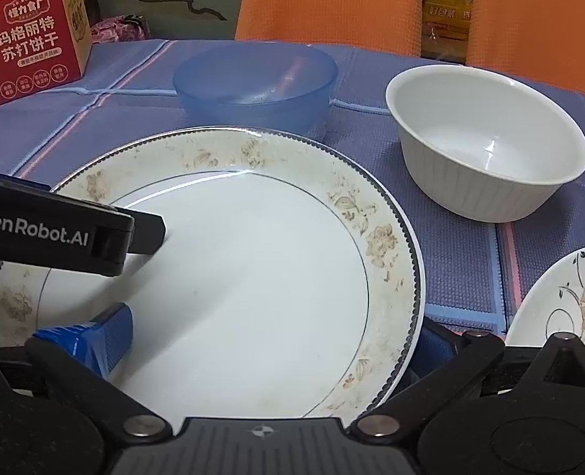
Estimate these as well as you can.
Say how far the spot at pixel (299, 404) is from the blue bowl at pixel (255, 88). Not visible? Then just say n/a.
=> 22.5 cm
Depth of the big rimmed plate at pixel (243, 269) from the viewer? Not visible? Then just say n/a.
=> 17.0 cm
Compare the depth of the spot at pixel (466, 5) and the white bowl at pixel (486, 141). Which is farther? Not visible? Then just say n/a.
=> the spot at pixel (466, 5)
